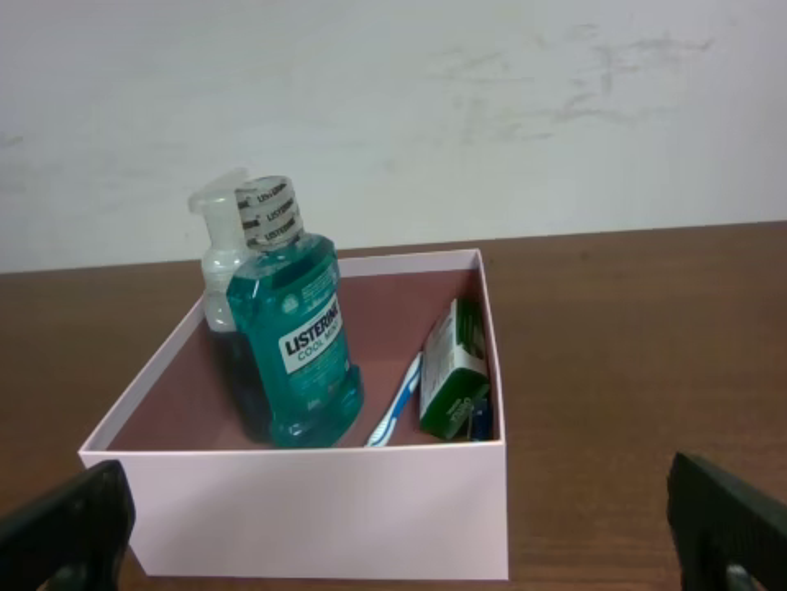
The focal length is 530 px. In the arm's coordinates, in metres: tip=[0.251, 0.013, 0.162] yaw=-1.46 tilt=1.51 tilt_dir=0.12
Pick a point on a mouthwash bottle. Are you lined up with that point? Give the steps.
Mouthwash bottle: at (295, 337)
Going straight down, the gripper lands: below the image
Gap right in the image ≈ -0.062 m
Gap up in the image ≈ 0.189 m
Image right, in the arm's axes = (cos(yaw), sin(yaw)) = (cos(-1.46), sin(-1.46)) = (0.111, -0.994)
Image up, in the arm's axes = (-sin(yaw), cos(yaw)) = (0.994, 0.111)
Move = gap right × image right + gap up × image up = -0.062 × (0.111, -0.994) + 0.189 × (0.994, 0.111) = (0.181, 0.083) m
New position = tip + move = (0.251, 0.013) + (0.181, 0.083) = (0.432, 0.096) m
Length of the move = √(0.181² + 0.083²) = 0.199 m
Lined up (within 0.02 m)? 0.199 ≥ 0.02, so no
